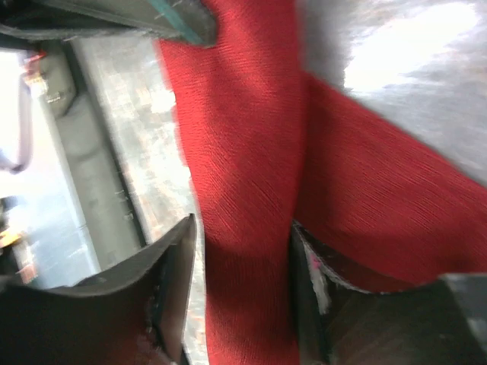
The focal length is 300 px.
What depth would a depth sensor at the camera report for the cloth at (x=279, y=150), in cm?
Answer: ~11 cm.
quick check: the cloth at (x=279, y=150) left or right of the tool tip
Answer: Right.
